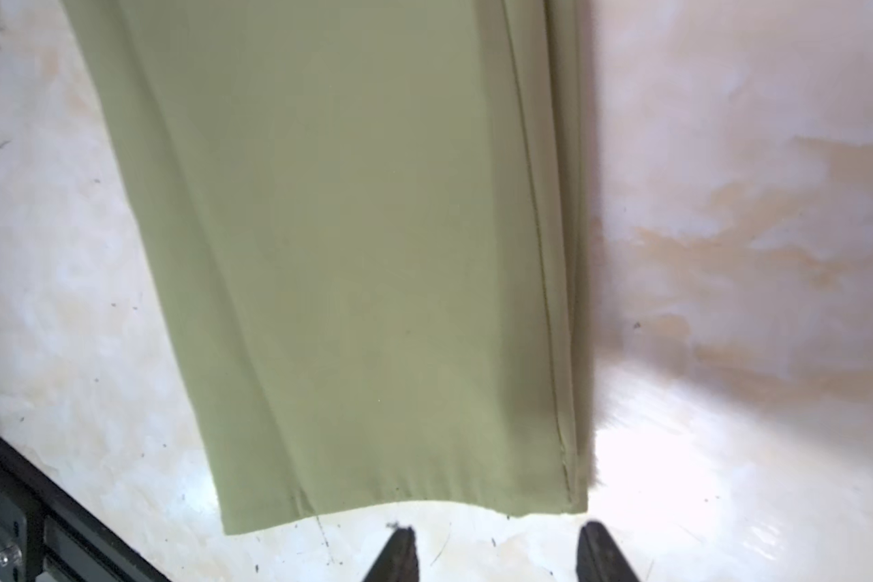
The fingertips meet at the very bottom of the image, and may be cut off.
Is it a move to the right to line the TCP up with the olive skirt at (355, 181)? No.
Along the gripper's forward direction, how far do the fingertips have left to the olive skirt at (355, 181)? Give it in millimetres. 95 millimetres.
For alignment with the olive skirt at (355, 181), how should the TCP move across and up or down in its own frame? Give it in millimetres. Left 46 millimetres, up 47 millimetres.
